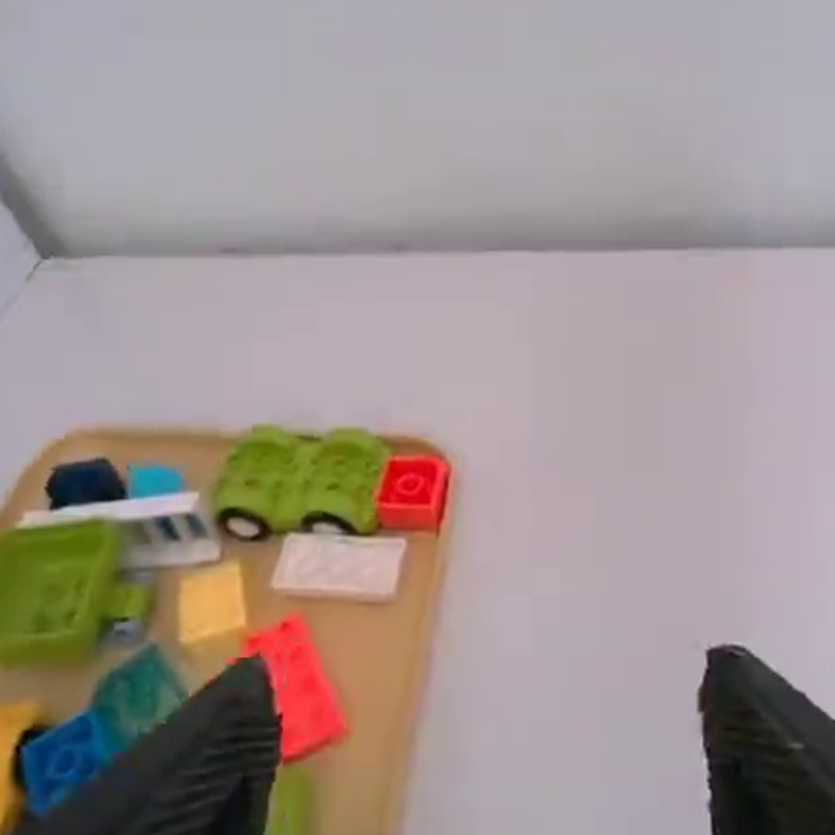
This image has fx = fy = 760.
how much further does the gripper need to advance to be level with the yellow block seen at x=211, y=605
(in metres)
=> 0.224 m
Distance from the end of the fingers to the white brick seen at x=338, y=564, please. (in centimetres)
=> 30.4 cm
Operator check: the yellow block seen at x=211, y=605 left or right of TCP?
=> Left
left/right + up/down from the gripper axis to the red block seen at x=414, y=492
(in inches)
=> Left 1.5 in; down 5.5 in
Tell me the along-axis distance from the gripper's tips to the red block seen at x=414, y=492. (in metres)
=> 0.272 m
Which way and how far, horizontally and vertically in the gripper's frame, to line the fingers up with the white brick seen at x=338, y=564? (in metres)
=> Left 0.076 m; down 0.166 m
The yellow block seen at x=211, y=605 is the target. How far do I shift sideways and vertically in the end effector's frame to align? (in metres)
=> Left 0.136 m; down 0.176 m
